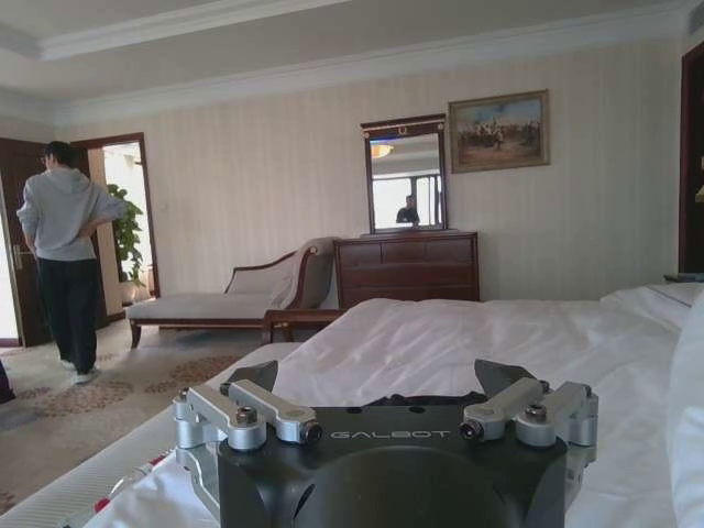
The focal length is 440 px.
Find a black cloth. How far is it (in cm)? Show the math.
Position in the image: (69, 285)
Endpoints: (46, 316), (95, 316)
Size in pixels = 95 - 46 = 49 px
True size ≈ 32.5 cm
Distance = focal length × true size / size in pixels = 440 × 32.5 / 49 = 291.8 cm
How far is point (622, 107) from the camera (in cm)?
337.6
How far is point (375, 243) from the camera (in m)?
3.49
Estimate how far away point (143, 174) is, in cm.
443.2
